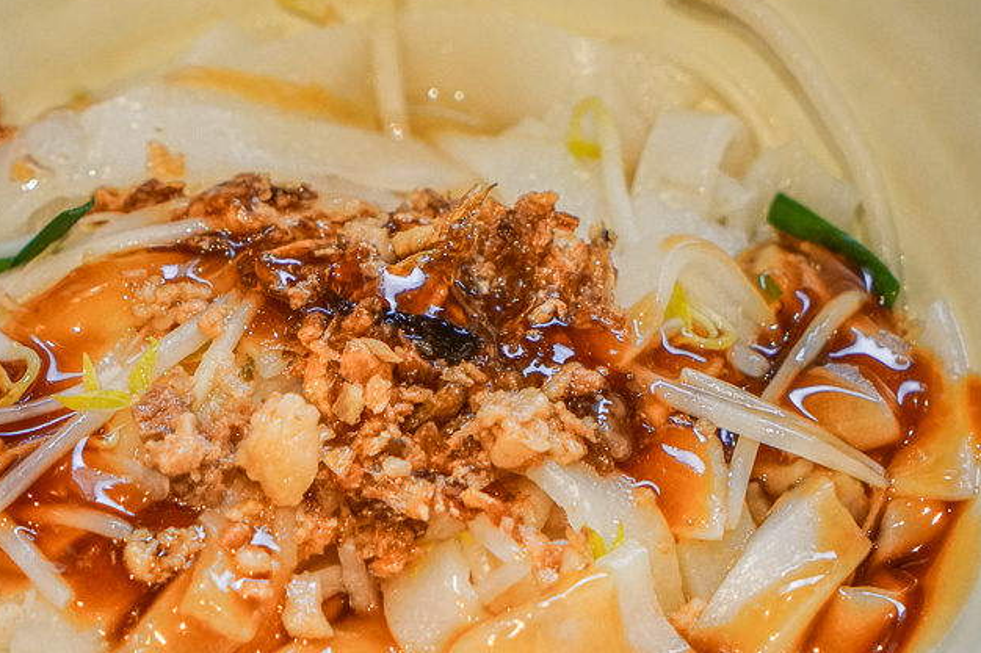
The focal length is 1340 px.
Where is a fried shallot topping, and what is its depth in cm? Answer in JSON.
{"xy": [390, 365], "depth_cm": 12.5}
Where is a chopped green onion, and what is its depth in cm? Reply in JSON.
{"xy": [22, 256], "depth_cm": 14.3}
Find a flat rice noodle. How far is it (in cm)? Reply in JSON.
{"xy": [193, 135], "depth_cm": 15.4}
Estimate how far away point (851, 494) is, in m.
0.13
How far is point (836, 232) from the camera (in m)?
0.14
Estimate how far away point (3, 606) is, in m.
0.12
